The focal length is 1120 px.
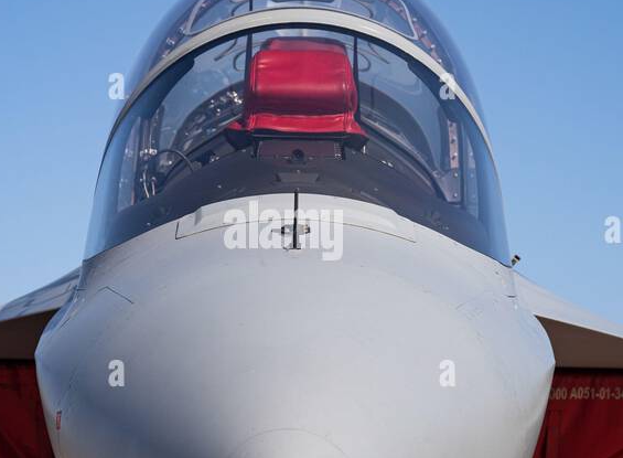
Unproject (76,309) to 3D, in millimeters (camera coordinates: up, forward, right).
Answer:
(-242, 3356, -709)

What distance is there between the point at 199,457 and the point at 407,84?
9.01 feet

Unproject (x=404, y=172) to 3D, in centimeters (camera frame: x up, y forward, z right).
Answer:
(21, 423, 35)

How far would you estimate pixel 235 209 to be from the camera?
3498 millimetres

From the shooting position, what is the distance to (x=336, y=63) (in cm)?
452

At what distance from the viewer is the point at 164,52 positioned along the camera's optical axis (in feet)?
16.7

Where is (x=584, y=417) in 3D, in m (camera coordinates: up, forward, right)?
(-0.79, 4.72, 1.15)

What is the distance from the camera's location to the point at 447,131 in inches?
186

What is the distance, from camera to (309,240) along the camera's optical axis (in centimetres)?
309

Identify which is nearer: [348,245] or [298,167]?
[348,245]

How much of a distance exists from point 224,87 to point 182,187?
63 centimetres

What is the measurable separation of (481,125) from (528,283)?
2.51 feet

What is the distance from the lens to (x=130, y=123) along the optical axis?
473cm

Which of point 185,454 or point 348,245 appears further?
point 348,245

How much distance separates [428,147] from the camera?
4554 mm

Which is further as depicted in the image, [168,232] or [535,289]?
[535,289]

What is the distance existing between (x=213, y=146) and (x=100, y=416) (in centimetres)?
174

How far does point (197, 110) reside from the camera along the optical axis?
14.7 ft

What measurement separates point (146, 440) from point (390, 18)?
3.14 metres

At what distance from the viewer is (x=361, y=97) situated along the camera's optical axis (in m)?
4.46

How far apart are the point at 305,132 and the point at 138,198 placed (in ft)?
2.23

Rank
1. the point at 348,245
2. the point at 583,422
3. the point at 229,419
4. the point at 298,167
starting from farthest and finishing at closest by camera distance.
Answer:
the point at 583,422 > the point at 298,167 > the point at 348,245 > the point at 229,419

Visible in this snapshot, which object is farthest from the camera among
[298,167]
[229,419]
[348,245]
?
[298,167]
